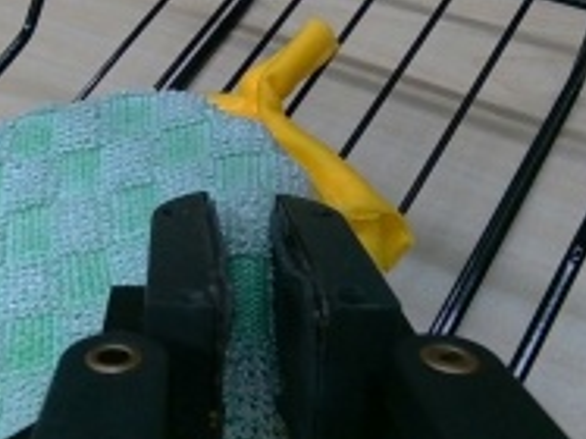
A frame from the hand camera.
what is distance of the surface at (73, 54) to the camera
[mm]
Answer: Approximately 233 millimetres.
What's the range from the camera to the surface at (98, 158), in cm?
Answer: I'd say 12.6 centimetres.
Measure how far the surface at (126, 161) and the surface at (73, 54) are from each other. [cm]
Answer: Around 12.8 centimetres, point to point.
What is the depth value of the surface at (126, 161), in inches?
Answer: 4.9 inches.
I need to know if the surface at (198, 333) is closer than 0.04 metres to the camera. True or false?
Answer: false
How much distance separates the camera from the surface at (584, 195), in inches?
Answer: 7.3 inches or so.
